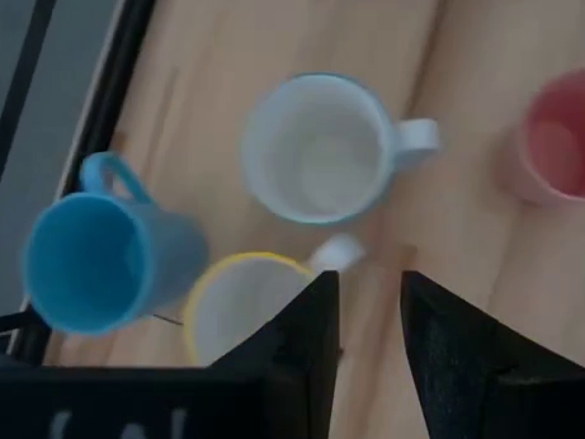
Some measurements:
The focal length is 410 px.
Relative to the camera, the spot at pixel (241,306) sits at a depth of 243 millimetres.
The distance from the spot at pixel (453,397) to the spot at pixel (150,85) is 386 millimetres.
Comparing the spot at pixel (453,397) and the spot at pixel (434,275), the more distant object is the spot at pixel (434,275).
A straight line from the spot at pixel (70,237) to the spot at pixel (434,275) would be 273 millimetres long.
